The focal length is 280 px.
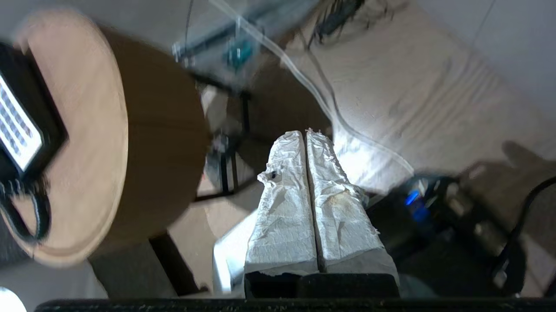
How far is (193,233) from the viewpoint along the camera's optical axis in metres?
1.098

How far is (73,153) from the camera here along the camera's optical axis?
1.382 feet

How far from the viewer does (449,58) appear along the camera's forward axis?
0.715m

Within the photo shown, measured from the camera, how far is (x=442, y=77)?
729 millimetres

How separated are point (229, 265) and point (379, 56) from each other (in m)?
0.705

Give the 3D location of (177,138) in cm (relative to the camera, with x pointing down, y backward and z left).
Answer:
(-2.6, -44.4, 16.1)

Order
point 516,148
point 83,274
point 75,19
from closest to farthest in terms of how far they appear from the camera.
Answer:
point 75,19
point 516,148
point 83,274

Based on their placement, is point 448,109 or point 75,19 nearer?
point 75,19

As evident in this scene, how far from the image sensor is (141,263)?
3.152 ft

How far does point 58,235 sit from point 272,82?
27.53 inches

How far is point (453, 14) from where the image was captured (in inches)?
24.24

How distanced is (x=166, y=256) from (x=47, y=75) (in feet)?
2.755

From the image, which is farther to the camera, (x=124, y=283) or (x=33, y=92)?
(x=124, y=283)

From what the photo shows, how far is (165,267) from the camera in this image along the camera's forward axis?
1.065 meters

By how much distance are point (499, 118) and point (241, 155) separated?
763 mm

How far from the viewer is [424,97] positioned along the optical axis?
75.4 cm

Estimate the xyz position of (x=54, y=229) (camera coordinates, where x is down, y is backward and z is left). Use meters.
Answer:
(0.124, -0.453, 0.368)
